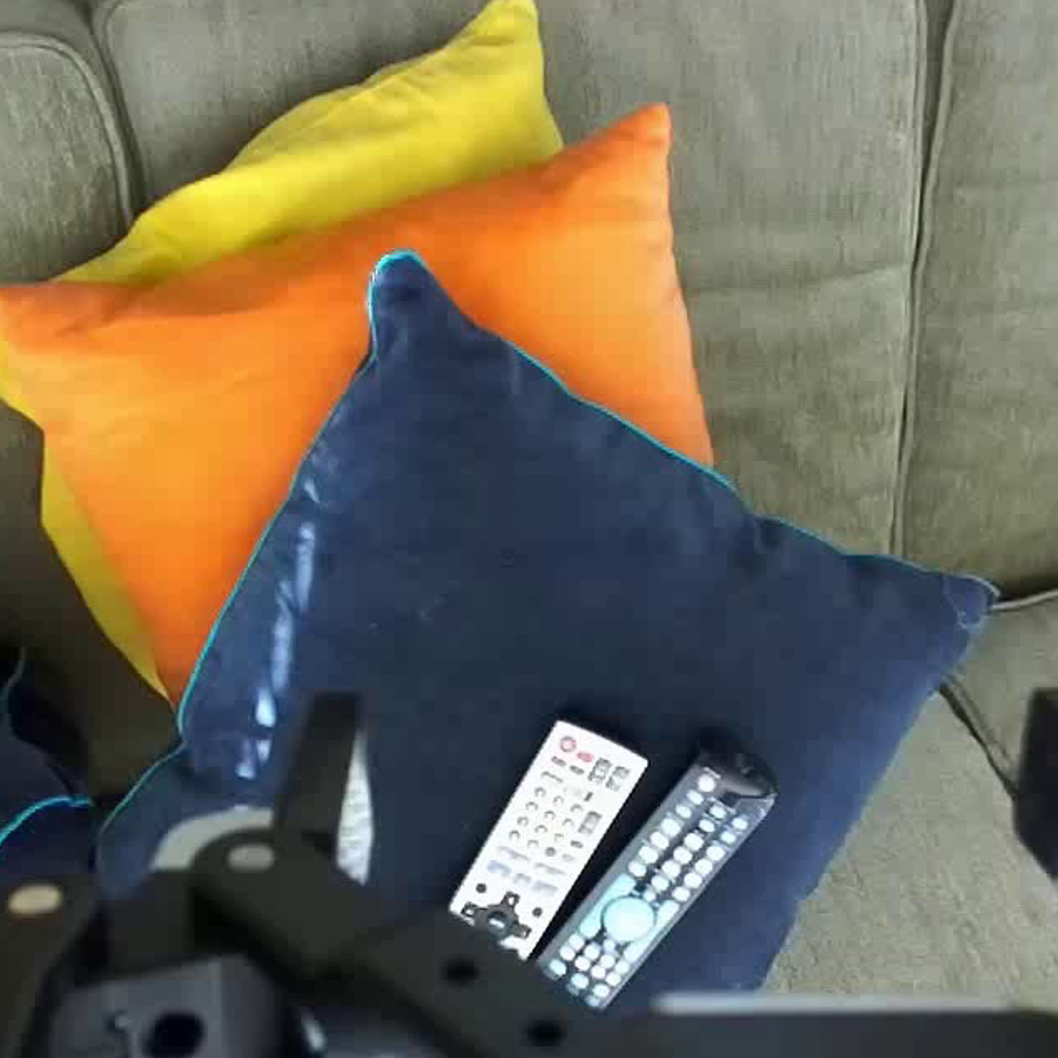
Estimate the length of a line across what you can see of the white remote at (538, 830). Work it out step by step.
True span ≈ 5.1 cm
Edge pixels: (504, 810), (587, 861)
Span in the image = sqrt((587 - 504)^2 + (861 - 810)^2) = 97 px
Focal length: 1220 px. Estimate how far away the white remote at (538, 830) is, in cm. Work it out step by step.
Distance = focal length * true span / span in the image = 1220 * 5.1 / 97 = 64.1 cm
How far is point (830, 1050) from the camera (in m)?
0.09
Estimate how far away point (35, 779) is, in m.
0.63
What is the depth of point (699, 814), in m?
0.61
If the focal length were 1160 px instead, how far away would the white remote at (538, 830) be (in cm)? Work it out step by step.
Distance = focal length * true span / span in the image = 1160 * 5.1 / 97 = 61.0 cm
